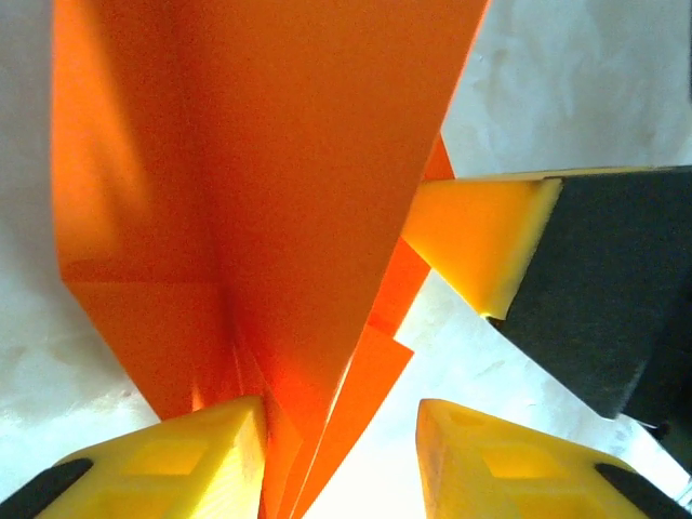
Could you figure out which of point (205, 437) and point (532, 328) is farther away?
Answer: Point (532, 328) is the more distant one.
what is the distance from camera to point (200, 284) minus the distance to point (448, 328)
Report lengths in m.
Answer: That's about -0.062 m.
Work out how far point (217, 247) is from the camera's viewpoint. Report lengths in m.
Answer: About 0.104 m from the camera.
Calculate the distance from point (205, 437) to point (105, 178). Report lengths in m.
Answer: 0.056 m
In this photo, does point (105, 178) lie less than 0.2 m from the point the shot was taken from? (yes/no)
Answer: Yes
